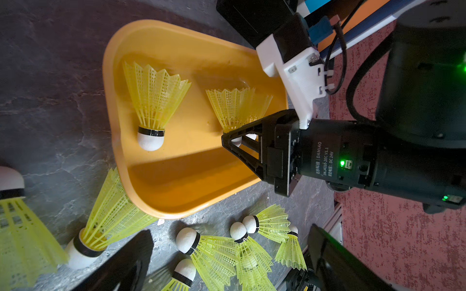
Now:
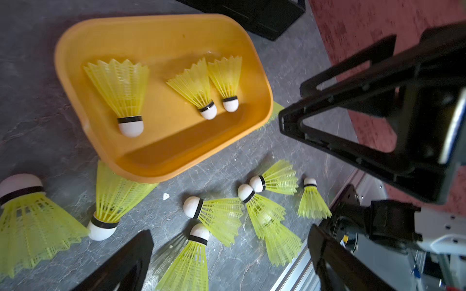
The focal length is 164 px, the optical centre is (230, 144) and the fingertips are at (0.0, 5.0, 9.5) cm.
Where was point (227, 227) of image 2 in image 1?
[220, 274]
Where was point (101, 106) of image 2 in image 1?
[124, 105]
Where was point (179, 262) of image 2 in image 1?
out of view
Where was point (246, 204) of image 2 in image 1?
[237, 245]
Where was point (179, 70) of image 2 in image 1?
[209, 89]
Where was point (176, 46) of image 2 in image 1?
[217, 67]
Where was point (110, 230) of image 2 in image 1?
[92, 259]
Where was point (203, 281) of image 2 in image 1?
out of view
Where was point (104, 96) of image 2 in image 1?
[133, 99]
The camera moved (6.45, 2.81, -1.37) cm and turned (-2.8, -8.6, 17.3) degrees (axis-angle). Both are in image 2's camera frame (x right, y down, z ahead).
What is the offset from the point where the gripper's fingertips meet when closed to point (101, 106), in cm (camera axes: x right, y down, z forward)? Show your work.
Match in image 1: (124, 105)
Lens distortion: small
With the camera's turn undone = (124, 105) rotated by (2.8, 8.6, -17.3) degrees = (148, 128)
Disparity in x = 148 - 101 = 47 px
Pixels from centre = 148 - 230 = -82 px
Depth = (focal length * move right - pixels from centre * move ahead) / disparity = (164 * 6.45 - (-82) * (-1.37)) / 47 = (1057.8 - 112.34) / 47 = 945.46 / 47 = 20.1 cm
Right of the camera ≈ -15.9 cm
Down from the camera ≈ -4.4 cm
From the fingertips = (right, down, depth) - fingertips = (-15.9, -4.4, 20.1) - (0.0, 5.0, 9.5) = (-15.9, -9.4, 10.6) cm
Between the fingers? no
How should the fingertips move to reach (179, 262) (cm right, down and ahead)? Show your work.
Match in image 1: out of view, so can't triangulate
Estimated depth ≈ 20.2 cm
Right of the camera ≈ -6.4 cm
Down from the camera ≈ 13.6 cm
From the fingertips = (right, down, depth) - fingertips = (-6.4, 13.6, 20.2) - (0.0, 5.0, 9.5) = (-6.4, 8.6, 10.7) cm
Between the fingers? no
